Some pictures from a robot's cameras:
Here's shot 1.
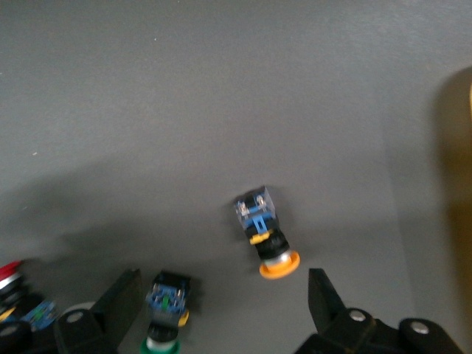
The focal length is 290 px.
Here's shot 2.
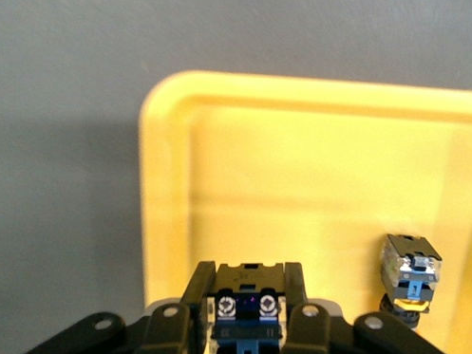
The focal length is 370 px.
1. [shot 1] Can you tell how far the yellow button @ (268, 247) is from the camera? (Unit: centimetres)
25.0 centimetres
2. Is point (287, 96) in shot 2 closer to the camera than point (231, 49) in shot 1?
yes
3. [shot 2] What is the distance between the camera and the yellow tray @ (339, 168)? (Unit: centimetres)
26.3 centimetres
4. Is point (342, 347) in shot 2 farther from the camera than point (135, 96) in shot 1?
no
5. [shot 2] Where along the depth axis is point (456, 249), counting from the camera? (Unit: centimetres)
27.4 centimetres
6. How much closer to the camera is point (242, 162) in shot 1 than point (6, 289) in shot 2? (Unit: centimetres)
5.5 centimetres
